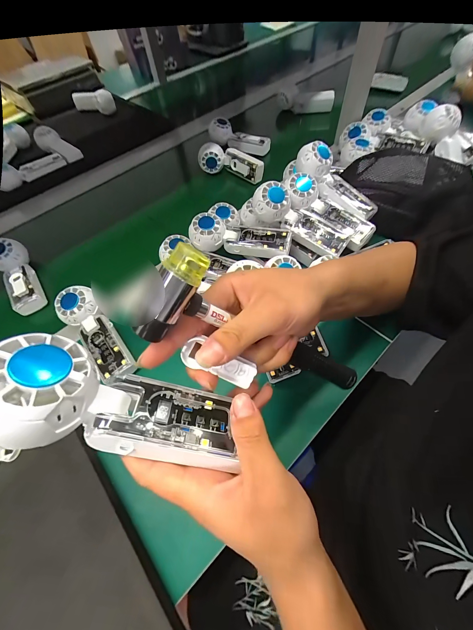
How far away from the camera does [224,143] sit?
2.229 feet

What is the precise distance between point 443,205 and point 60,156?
842 millimetres

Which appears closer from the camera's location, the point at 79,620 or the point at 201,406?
the point at 201,406

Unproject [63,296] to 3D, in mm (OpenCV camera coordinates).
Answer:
(-262, -28, 379)

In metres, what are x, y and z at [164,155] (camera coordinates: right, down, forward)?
(-0.184, -0.408, 0.642)

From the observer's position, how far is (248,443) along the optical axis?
15.6 centimetres

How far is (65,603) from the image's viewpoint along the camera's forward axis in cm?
24.6

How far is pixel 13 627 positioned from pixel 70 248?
63.7 centimetres

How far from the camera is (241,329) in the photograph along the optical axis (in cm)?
16.2

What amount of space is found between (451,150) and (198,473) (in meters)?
0.70

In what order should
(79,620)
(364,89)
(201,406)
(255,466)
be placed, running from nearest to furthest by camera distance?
(255,466) < (201,406) < (79,620) < (364,89)

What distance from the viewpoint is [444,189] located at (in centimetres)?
39.8

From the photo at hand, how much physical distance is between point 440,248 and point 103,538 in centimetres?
49.1

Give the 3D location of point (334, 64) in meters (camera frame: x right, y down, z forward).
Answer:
(0.381, -0.973, 0.976)

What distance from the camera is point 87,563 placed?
0.26 meters

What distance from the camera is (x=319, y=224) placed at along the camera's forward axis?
16.26 inches

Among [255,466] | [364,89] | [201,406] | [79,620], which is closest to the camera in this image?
[255,466]

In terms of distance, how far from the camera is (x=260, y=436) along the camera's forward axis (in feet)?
0.52

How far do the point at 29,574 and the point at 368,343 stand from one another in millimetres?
483

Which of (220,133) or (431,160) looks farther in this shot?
(220,133)

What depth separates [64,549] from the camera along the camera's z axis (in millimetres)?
268

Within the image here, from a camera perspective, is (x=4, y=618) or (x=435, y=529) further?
(x=4, y=618)

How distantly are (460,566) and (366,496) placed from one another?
0.16 meters
